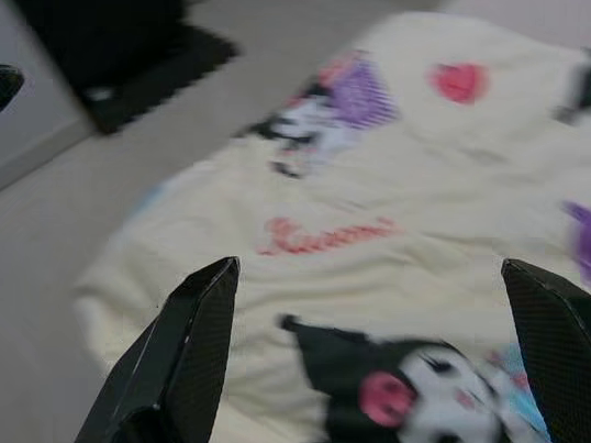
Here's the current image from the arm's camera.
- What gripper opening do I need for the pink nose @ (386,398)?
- Approx. 41 mm.
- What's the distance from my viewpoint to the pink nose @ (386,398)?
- Approx. 365 mm.
